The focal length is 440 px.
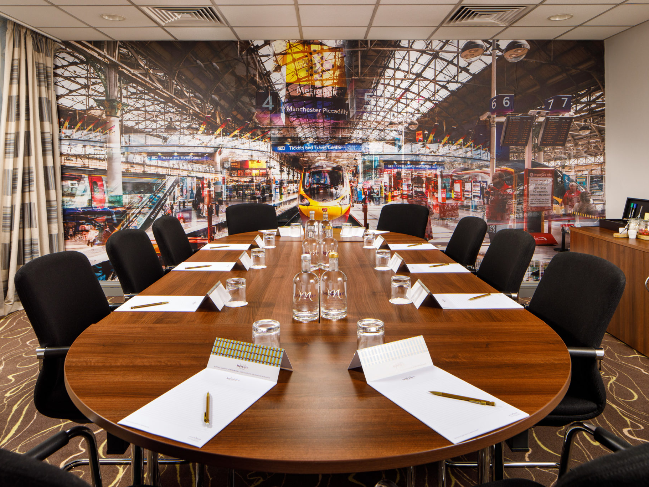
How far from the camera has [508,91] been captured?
5323mm

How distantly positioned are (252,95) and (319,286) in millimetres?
4159

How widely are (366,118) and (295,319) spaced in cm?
426

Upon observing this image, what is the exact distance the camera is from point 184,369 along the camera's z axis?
125 centimetres

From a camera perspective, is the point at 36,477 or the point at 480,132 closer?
the point at 36,477

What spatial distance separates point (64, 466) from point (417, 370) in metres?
1.83

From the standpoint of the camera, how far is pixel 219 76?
5.32m

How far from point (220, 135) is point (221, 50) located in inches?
39.1

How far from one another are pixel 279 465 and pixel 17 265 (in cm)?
497

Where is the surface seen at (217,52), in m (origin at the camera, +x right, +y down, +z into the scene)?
(-1.28, -2.29, 5.25)

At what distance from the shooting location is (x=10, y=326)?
419 centimetres

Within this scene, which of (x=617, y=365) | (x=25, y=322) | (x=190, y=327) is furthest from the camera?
(x=25, y=322)

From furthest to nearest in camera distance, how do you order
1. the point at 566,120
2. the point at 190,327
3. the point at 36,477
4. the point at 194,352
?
the point at 566,120, the point at 190,327, the point at 194,352, the point at 36,477

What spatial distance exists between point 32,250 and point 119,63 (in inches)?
94.3

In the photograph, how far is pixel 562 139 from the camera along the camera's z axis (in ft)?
17.7

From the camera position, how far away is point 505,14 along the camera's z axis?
435 centimetres

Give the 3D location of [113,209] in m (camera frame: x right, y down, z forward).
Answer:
(-2.63, -0.43, 5.46)

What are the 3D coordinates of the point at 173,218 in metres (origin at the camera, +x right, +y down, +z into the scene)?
(-1.26, -0.21, 3.65)

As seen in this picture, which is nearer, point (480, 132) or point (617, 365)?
point (617, 365)

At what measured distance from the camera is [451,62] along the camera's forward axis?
17.4ft

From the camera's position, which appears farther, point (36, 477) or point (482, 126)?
point (482, 126)

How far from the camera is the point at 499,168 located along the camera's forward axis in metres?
5.45

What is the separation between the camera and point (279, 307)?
6.18ft
